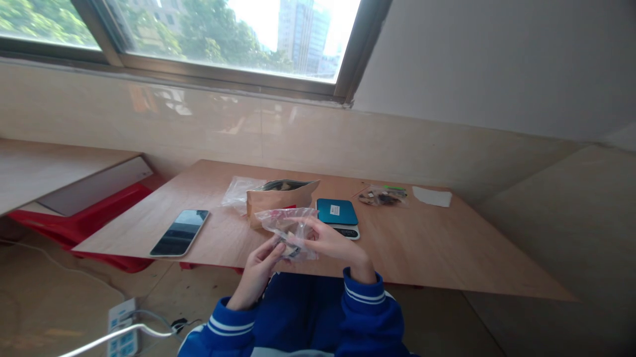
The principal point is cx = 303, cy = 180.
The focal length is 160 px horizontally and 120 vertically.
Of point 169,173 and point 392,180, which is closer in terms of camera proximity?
point 392,180

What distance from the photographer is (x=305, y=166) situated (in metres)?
0.756

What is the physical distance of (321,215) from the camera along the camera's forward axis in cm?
50.6

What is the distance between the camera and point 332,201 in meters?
0.574

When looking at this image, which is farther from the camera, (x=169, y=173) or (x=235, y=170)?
(x=169, y=173)

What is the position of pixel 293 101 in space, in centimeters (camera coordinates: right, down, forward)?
(-3.3, -35.4, 53.7)

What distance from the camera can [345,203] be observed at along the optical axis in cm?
56.8

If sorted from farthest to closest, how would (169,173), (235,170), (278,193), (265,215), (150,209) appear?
(169,173), (235,170), (150,209), (278,193), (265,215)

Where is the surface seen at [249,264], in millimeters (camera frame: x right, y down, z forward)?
(-91, 189, 264)

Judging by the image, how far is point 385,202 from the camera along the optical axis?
0.608m

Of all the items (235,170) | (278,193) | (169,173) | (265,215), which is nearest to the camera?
(265,215)

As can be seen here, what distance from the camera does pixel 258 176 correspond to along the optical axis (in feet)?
2.239

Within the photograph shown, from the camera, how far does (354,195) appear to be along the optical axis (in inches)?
24.99

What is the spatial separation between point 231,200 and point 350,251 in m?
0.384

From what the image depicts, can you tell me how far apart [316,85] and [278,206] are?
1.667 feet

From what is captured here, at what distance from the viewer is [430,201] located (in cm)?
66.1

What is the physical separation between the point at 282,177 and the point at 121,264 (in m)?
1.021

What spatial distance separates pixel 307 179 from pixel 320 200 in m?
0.196

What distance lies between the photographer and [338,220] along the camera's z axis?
49.0cm

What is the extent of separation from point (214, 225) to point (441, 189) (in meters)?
0.966

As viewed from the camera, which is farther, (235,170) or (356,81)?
(235,170)

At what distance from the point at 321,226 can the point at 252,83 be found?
595 mm

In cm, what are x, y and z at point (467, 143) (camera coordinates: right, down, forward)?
(61.2, -18.0, 59.3)
